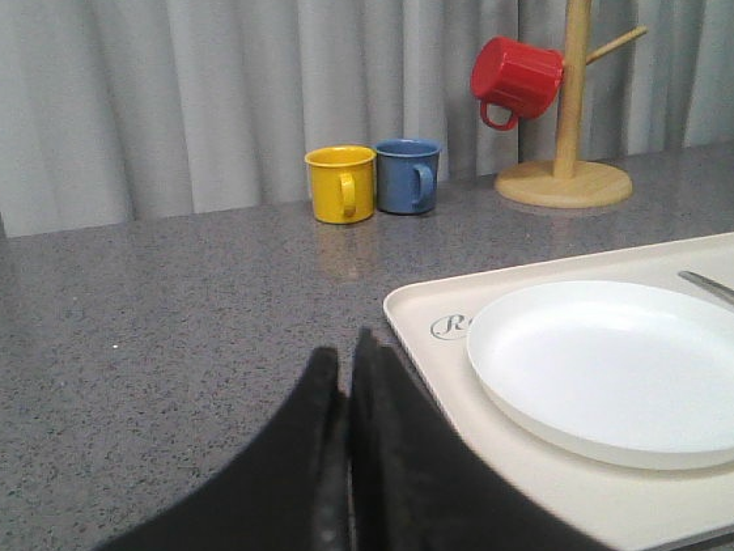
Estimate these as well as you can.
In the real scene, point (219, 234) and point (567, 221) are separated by 36.4 centimetres, point to point.
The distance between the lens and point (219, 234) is 68.1 centimetres.
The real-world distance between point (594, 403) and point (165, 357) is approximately 28.6 centimetres.
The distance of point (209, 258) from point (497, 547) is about 58.7 centimetres.
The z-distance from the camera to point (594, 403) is 38.5 centimetres.
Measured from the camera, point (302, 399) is 9.9 centimetres away.
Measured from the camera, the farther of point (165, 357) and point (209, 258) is point (209, 258).
